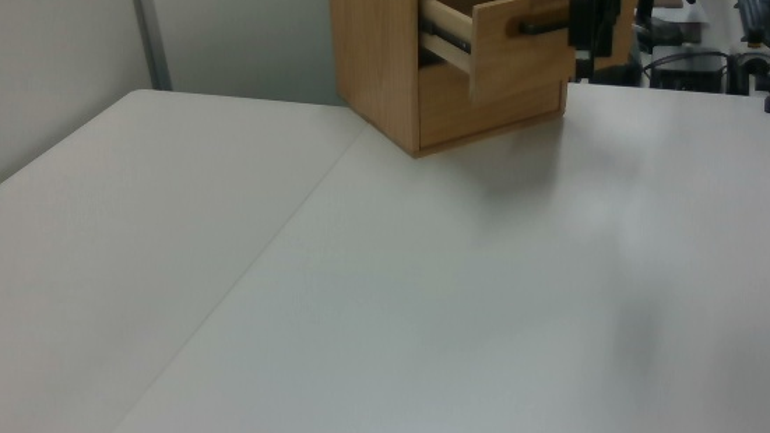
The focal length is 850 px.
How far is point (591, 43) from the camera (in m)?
1.009
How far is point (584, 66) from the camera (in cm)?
102.7
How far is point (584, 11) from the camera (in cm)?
97.8
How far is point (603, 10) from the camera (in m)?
1.006
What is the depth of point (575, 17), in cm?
98.6
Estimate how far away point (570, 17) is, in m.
0.988
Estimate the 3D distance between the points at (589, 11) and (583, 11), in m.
0.007
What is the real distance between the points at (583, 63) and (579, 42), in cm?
3.5
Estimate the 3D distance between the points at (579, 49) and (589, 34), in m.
0.032
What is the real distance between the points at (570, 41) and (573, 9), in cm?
3.6
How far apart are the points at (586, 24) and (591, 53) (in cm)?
4.8
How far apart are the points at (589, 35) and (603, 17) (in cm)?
4.1
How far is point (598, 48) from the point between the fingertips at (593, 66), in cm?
4.2
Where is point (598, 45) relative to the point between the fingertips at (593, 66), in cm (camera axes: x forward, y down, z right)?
2.3, -3.4, 1.4
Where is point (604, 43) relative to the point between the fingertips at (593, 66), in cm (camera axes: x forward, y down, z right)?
1.9, -3.4, 2.0
